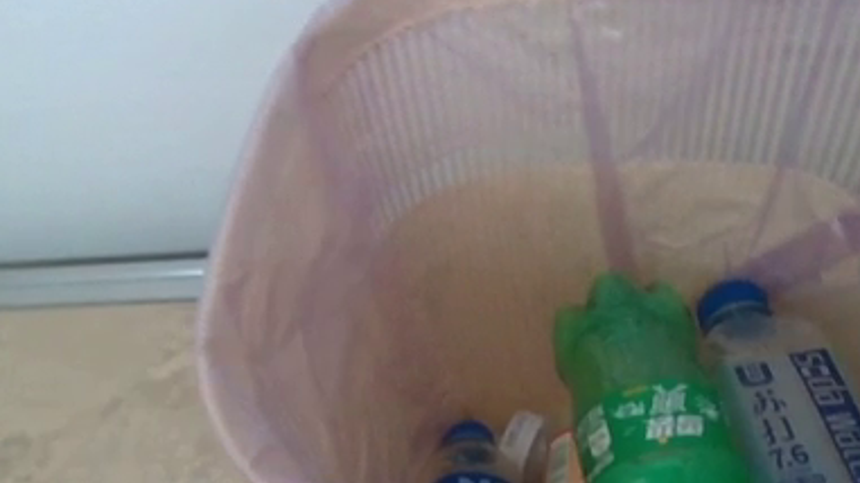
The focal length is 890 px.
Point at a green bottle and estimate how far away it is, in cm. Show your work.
Pixel: (653, 425)
Edges: (575, 440), (723, 408)
Apparent size = sqrt((723 - 575)^2 + (440 - 408)^2) = 151 px
True size: about 5.8 cm
Depth = focal length * true size / apparent size = 890 * 5.8 / 151 = 34.2 cm
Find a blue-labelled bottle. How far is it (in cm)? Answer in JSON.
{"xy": [802, 425], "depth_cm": 34.7}
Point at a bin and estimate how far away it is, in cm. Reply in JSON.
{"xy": [326, 276], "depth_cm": 32.8}
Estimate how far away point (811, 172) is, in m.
0.367
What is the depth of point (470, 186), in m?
0.411
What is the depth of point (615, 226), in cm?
42.2
